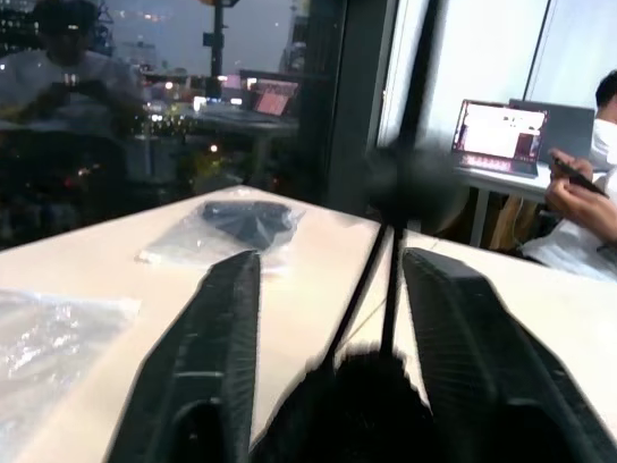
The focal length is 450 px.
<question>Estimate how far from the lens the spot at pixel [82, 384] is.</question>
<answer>0.321m.</answer>
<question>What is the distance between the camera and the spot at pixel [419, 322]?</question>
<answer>0.094m.</answer>
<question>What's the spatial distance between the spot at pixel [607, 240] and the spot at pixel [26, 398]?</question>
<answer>0.998m.</answer>
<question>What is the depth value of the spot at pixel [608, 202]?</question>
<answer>0.912m.</answer>
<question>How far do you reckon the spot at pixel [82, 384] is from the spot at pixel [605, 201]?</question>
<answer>0.968m.</answer>
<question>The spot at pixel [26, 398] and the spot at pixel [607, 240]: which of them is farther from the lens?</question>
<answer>The spot at pixel [607, 240].</answer>
